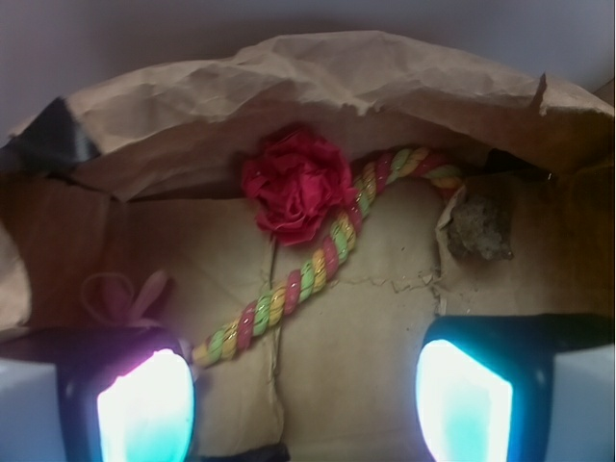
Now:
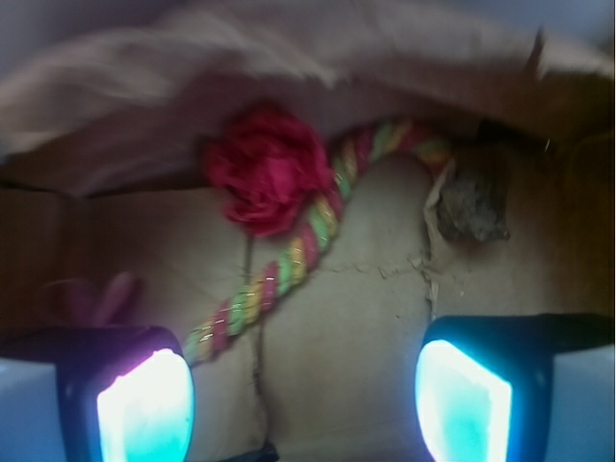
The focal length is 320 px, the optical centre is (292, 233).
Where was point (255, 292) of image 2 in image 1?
[278, 296]
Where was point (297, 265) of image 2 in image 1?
[318, 274]
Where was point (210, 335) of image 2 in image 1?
[235, 334]
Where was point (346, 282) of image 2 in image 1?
[361, 293]
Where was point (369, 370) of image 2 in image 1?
[379, 376]
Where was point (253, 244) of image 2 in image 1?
[277, 253]
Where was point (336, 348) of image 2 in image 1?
[349, 355]
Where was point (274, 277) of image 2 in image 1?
[297, 283]
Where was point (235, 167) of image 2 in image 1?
[268, 182]
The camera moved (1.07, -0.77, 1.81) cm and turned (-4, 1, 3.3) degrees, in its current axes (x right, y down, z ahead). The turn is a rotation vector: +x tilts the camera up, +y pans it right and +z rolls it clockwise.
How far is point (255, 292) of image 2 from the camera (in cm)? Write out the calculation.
Match in image 1: (278, 296)
Lens distortion: small
Corrected for the turn = (278, 296) rotated by (4, -1, -3.3) degrees = (276, 274)
Parallax in x = 276 − 255 = 21 px
Pixels from centre = 276 − 292 = -16 px
Depth = (focal length × move right − pixels from centre × move ahead) ÷ parallax = (320 × 1.07 − (-16) × 1.81) ÷ 21 = (342.4 − (-28.96)) ÷ 21 = 371.36 ÷ 21 = 17.7 cm
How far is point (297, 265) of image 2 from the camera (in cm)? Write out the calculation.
Match in image 1: (318, 274)
Lens distortion: small
Corrected for the turn = (318, 274) rotated by (4, -1, -3.3) degrees = (314, 250)
Parallax in x = 314 − 297 = 17 px
Pixels from centre = 314 − 292 = 22 px
Depth = (focal length × move right − pixels from centre × move ahead) ÷ parallax = (320 × 1.07 − 22 × 1.81) ÷ 17 = (342.4 − 39.82) ÷ 17 = 302.58 ÷ 17 = 17.8 cm
